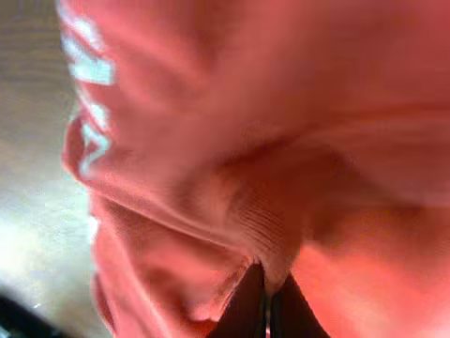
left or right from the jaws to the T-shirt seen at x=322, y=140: right
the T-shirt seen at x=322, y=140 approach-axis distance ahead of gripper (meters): 0.043
